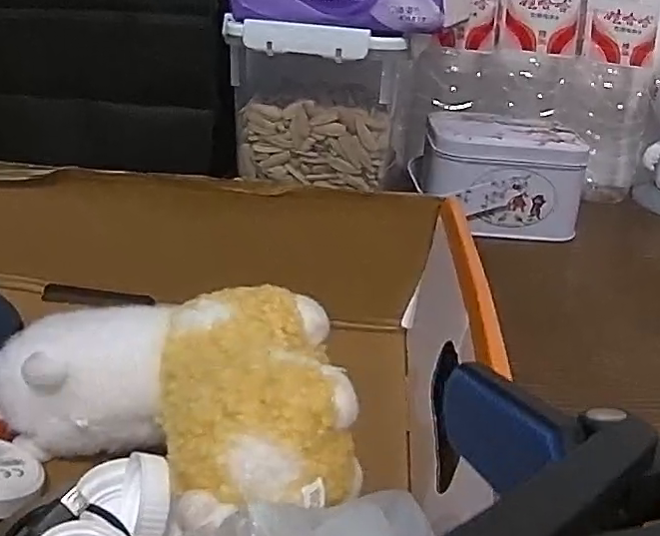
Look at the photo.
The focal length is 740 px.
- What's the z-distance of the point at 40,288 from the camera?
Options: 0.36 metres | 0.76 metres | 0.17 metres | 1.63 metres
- 0.36 metres
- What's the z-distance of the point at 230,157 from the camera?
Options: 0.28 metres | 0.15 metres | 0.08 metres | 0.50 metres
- 0.50 metres
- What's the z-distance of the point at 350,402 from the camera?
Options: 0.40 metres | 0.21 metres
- 0.21 metres
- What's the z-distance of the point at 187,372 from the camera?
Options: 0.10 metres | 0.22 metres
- 0.22 metres
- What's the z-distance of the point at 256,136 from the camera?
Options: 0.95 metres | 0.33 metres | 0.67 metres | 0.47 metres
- 0.47 metres
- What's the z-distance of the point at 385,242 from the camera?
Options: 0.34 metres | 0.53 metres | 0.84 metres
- 0.34 metres
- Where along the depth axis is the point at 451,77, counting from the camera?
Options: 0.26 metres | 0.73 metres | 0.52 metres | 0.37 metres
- 0.52 metres
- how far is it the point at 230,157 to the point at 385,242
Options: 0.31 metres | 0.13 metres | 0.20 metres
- 0.20 metres
